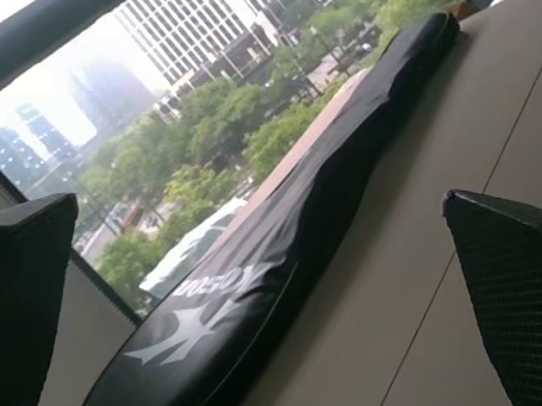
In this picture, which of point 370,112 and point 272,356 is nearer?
point 272,356

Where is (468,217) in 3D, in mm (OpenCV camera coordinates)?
(34, 2, 99)

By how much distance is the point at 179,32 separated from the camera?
5.716 ft

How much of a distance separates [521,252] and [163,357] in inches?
14.15

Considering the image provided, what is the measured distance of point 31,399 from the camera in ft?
0.258

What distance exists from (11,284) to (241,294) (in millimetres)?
317

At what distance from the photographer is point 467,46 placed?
55.5 centimetres

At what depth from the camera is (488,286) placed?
0.307 feet

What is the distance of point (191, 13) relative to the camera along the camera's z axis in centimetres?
176.8

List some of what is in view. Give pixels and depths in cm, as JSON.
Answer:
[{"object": "glossy black racket bag", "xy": [278, 269], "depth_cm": 37.0}]

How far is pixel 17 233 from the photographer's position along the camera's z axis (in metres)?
0.074

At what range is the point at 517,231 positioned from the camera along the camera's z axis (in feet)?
0.274

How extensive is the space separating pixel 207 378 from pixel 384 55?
42.7cm

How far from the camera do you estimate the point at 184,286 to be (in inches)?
19.89

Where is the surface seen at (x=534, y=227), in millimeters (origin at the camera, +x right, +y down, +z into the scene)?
(36, 3, 80)

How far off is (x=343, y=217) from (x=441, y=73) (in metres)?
0.223
